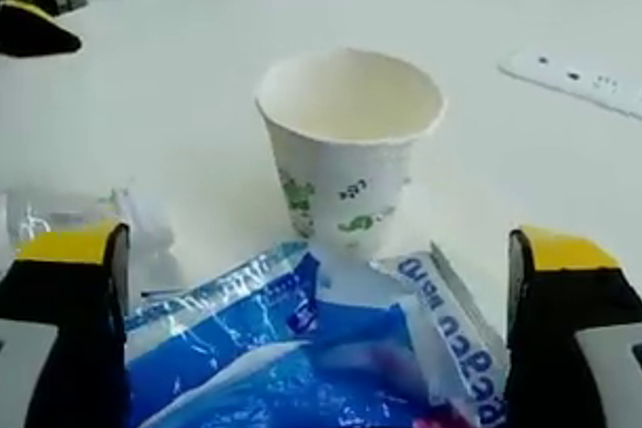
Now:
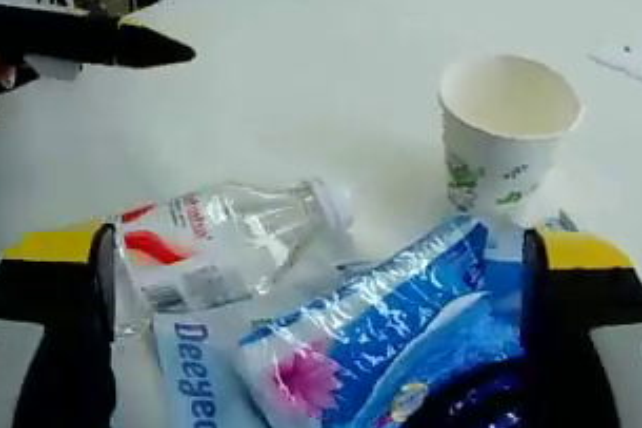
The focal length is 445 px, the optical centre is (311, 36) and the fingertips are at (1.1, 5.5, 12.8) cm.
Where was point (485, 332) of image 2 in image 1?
[304, 390]
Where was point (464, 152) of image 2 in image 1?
[289, 165]
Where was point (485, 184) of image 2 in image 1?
[319, 205]
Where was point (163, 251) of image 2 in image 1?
out of view
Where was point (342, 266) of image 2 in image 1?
[146, 293]
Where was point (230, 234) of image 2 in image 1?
[13, 237]
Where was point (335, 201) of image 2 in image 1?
[143, 212]
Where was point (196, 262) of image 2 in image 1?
out of view
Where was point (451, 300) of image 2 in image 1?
[259, 347]
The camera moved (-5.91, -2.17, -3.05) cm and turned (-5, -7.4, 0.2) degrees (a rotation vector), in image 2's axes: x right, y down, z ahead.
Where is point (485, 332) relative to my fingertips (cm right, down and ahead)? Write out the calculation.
Match in image 1: (304, 390)
Lens distortion: too large to triangulate
Estimated depth ~ 14.2 cm
Right of the camera ~ 7.1 cm
Down from the camera ~ 12.1 cm
Offset = (right, down, depth) - fingertips = (7.1, 12.1, 14.2) - (1.1, 5.5, 12.8) = (6.0, 6.6, 1.4) cm
Between the fingers? no
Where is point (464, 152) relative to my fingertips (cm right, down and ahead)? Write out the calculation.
Match in image 1: (289, 165)
Lens distortion: too large to triangulate
Estimated depth ~ 19.3 cm
Right of the camera ~ 7.1 cm
Down from the camera ~ 5.4 cm
Offset = (right, down, depth) - fingertips = (7.1, 5.4, 19.3) - (1.1, 5.5, 12.8) = (6.0, -0.1, 6.5) cm
Between the fingers? no
